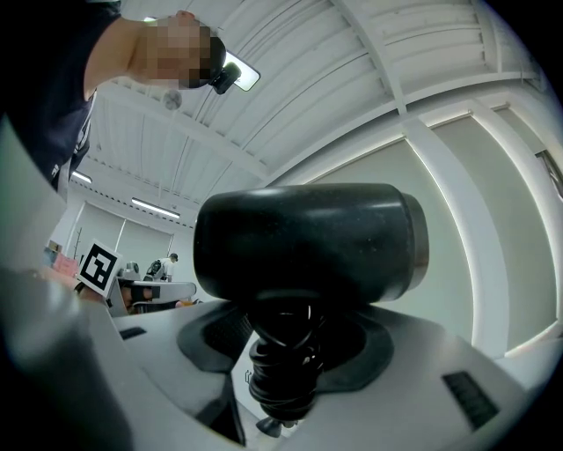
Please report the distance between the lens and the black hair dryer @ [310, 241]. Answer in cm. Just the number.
6.4

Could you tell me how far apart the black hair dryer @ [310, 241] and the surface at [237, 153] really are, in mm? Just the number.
2031

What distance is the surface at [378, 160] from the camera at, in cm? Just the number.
124.2

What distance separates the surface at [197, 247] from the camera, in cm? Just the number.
7.1

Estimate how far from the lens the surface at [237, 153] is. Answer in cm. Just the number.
169.7

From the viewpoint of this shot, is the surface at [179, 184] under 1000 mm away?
no

